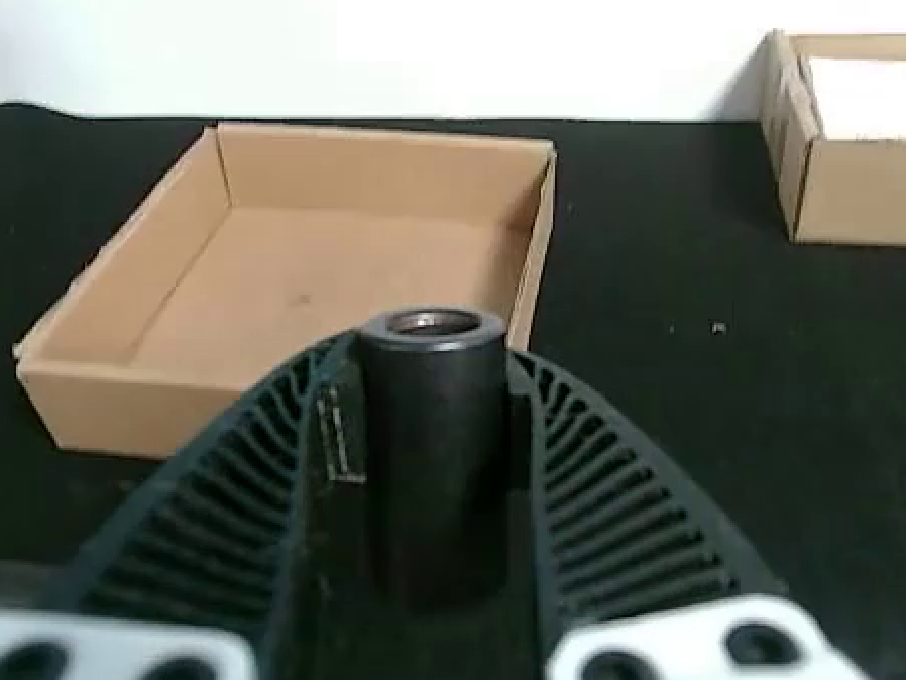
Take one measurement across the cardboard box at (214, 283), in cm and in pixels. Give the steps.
Real span ~ 20.3 cm
Endpoints: (23, 341), (554, 181)
Span in the image = sqrt((554 - 23)**2 + (341 - 181)**2) = 555 px
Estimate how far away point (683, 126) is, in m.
0.482
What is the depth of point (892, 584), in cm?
26.0
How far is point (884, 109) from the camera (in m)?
0.390
